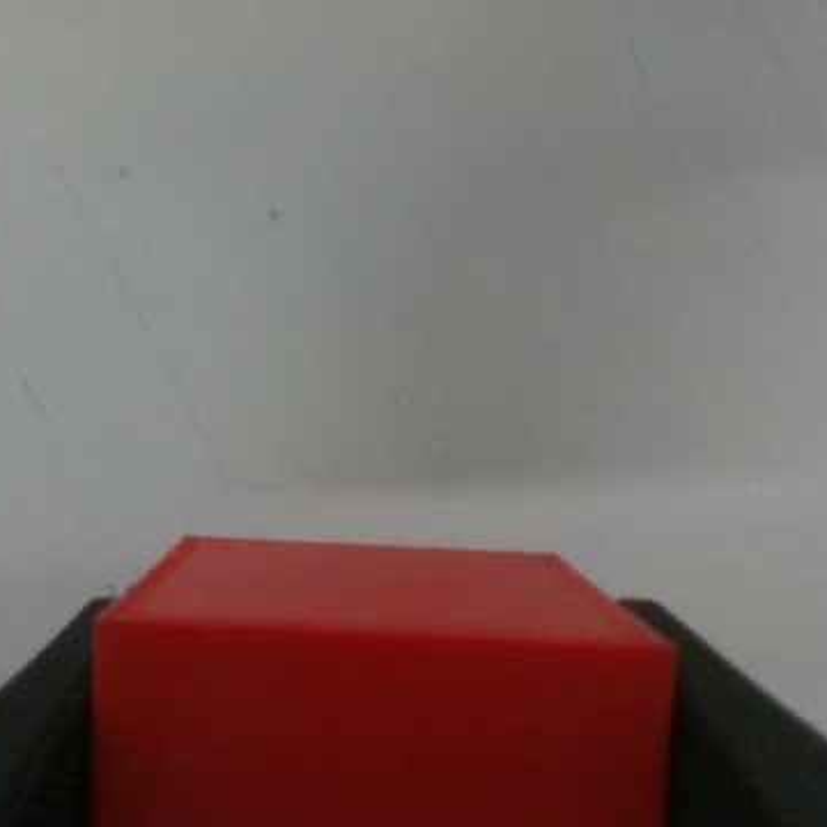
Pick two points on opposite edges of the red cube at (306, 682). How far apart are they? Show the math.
Actual size: about 5.3 cm
Endpoints: (93, 682), (671, 682)
Size in the image = 671 - 93 = 578 px
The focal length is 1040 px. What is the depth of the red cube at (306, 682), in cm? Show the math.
Depth = focal length * actual size / size in the image = 1040 * 5.3 / 578 = 9.5 cm
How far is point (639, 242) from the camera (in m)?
0.19
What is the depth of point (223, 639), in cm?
9.3
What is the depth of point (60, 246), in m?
0.20
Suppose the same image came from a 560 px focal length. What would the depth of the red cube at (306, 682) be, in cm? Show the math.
Depth = focal length * actual size / size in the image = 560 * 5.3 / 578 = 5.1 cm
